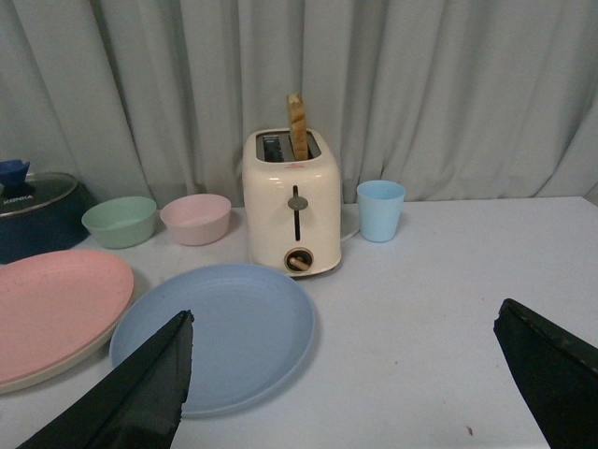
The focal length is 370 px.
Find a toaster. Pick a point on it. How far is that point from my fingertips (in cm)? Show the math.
Where the fingertips would meet: at (328, 312), depth ~ 10.0 cm
Toaster: at (291, 196), depth ~ 46.3 cm
Ahead = object depth - fingertip depth = 46.3 - 10.0 = 36.3 cm
Right of the fingertips ~ -1.7 cm
Down from the fingertips ~ -6.2 cm
Straight-line distance = sqrt(ahead**2 + right**2 + down**2) = sqrt(36.3**2 + (-1.7)**2 + (-6.2)**2) = 36.9 cm
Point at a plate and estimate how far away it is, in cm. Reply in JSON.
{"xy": [254, 323], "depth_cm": 45.8}
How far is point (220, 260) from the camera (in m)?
0.583
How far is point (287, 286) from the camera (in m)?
0.489
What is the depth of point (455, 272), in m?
0.545
